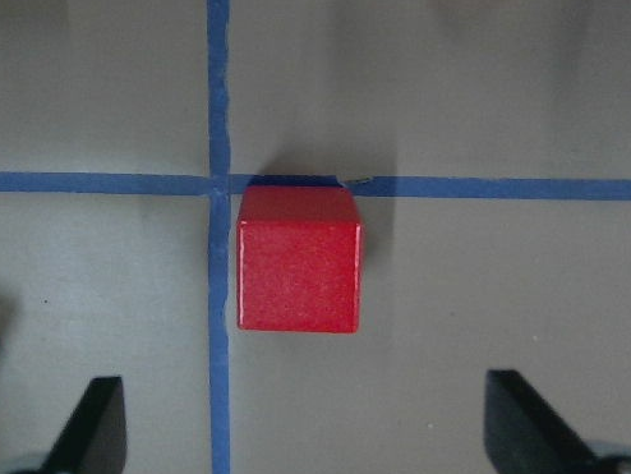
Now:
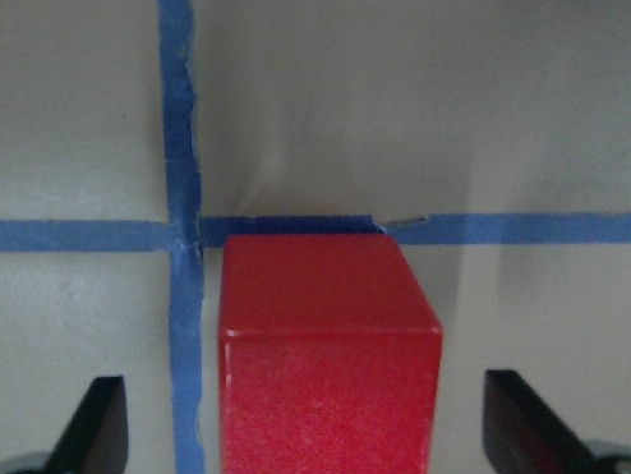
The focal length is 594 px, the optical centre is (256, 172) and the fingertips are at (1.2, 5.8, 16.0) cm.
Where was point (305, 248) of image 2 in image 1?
[293, 192]
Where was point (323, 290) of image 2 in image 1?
[300, 208]
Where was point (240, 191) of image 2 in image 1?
[255, 159]
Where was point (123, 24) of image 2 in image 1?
[187, 56]
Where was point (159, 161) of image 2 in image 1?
[205, 139]
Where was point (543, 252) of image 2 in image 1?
[447, 202]
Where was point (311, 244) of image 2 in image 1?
[297, 189]
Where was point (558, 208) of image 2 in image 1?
[455, 174]
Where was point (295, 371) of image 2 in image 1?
[280, 246]
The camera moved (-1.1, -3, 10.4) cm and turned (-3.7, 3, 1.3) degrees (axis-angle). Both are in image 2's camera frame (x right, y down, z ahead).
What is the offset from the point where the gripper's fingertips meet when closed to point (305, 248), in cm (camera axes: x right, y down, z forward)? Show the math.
In image 1: (293, 192)
Lens distortion: small
Corrected for the turn = (293, 192) rotated by (3.7, -3, -1.3) degrees = (262, 153)
Disparity in y = 153 - 248 = -95 px
Pixels from centre = 153 - 172 = -19 px
Depth = (focal length · move down - pixels from centre · move ahead) / disparity = (594 · (-3) - (-19) · 10.4) / (-95) = (-1782 - (-197.6)) / (-95) = -1584.4 / (-95) = 16.7 cm
Right of the camera = (x - centre x) · depth / focal length = (305 - 256) · 16.7 / 594 = 1.4 cm
Down from the camera = (y - centre y) · depth / focal length = (248 - 172) · 16.7 / 594 = 2.1 cm
From the fingertips = (right, down, depth) - fingertips = (1.4, 2.1, 16.7) - (1.2, 5.8, 16.0) = (0.2, -3.7, 0.7) cm
Between the fingers? no
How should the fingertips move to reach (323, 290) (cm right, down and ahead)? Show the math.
In image 1: (300, 208)
Lens distortion: small
Corrected for the turn = (300, 208) rotated by (3.7, -3, -1.3) degrees = (269, 169)
Disparity in y = 169 - 290 = -121 px
Pixels from centre = 169 - 172 = -3 px
Depth = (focal length · move down - pixels from centre · move ahead) / disparity = (594 · (-3) - (-3) · 10.4) / (-121) = (-1782 - (-31.2)) / (-121) = -1750.8 / (-121) = 14.5 cm
Right of the camera = (x - centre x) · depth / focal length = (323 - 256) · 14.5 / 594 = 1.6 cm
Down from the camera = (y - centre y) · depth / focal length = (290 - 172) · 14.5 / 594 = 2.9 cm
From the fingertips = (right, down, depth) - fingertips = (1.6, 2.9, 14.5) - (1.2, 5.8, 16.0) = (0.4, -2.9, -1.5) cm
Between the fingers? no
